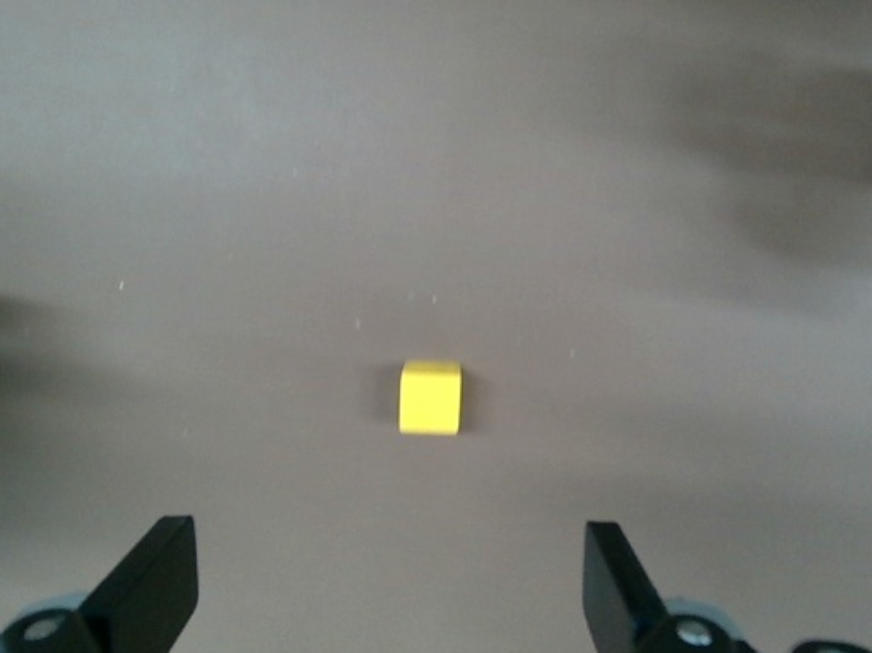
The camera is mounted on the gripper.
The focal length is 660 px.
Please find the distance between the block @ (x=431, y=399) and the gripper's fingertips. (in mm)

About 386 millimeters.

